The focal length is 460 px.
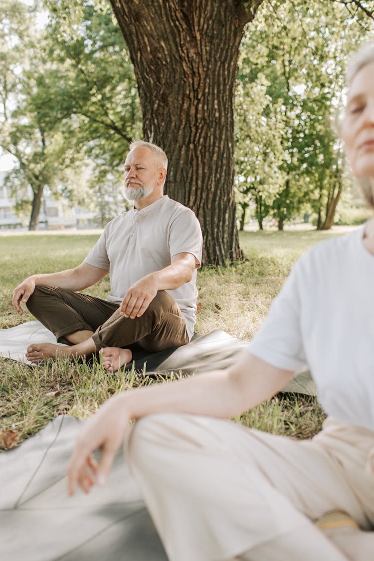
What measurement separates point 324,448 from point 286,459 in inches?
6.8

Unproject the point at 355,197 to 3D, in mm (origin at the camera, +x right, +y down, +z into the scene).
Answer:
(526, -258, 1446)

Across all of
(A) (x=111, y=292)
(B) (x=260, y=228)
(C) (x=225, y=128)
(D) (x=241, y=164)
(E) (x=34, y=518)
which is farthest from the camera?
(B) (x=260, y=228)

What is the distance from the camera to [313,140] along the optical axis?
25.6 metres

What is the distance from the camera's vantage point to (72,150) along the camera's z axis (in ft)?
67.3

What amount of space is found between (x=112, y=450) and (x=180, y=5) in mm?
5776

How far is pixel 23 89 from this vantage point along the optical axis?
28578mm

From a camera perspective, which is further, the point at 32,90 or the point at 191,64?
the point at 32,90

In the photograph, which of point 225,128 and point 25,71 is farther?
point 25,71

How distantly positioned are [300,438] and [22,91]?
101ft

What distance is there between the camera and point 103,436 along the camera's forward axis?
1090 millimetres

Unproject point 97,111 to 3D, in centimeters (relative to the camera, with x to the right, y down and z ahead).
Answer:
(-345, -652, 1788)

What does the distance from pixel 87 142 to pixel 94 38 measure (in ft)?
13.8

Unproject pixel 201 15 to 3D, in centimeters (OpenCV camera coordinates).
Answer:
(18, -331, 579)

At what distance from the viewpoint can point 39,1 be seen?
13.6 m

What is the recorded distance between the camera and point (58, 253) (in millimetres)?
12703

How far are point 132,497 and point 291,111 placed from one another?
25587 mm

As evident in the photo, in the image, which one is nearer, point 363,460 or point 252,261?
point 363,460

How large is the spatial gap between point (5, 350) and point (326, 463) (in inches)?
122

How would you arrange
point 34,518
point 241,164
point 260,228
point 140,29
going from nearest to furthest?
point 34,518
point 140,29
point 241,164
point 260,228

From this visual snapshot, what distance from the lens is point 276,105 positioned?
47.9 feet

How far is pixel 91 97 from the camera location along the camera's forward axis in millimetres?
17516

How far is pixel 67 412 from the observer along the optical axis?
2.53 m
